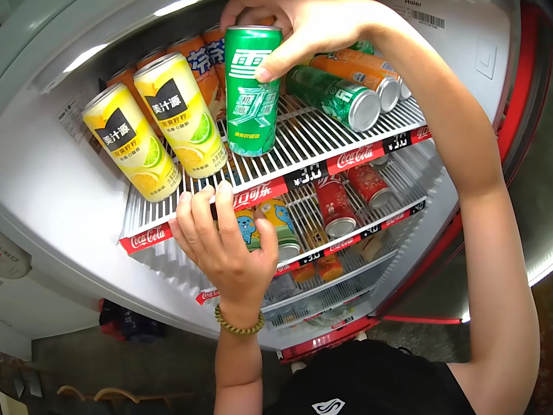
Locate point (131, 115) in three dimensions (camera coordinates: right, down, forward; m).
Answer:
(-0.138, -0.091, 0.181)

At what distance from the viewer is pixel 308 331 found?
3.617 ft

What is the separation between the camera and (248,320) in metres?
0.280

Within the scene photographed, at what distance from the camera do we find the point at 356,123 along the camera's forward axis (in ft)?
0.799

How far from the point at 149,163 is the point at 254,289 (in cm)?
18.8

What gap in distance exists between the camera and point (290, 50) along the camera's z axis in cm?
15.9

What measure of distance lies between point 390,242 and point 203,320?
1.874ft

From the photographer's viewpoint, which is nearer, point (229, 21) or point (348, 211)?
point (229, 21)

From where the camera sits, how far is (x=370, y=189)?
1.339 ft

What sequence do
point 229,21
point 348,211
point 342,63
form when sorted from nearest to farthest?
point 229,21
point 342,63
point 348,211

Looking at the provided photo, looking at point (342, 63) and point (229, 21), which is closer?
point (229, 21)

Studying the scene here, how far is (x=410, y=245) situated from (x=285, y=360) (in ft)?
3.078

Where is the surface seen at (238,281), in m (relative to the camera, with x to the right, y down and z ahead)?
(-0.041, 0.081, 0.244)

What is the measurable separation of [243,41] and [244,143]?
11.4 centimetres

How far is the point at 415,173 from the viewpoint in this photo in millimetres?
443

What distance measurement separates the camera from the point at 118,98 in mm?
161

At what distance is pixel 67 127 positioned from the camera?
0.574 ft

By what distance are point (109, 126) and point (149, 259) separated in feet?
0.598

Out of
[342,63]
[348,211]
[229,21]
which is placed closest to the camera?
[229,21]

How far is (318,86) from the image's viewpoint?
263 millimetres

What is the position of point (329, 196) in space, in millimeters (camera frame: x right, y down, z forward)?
(96, -20, 410)

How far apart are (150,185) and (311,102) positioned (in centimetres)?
22.8
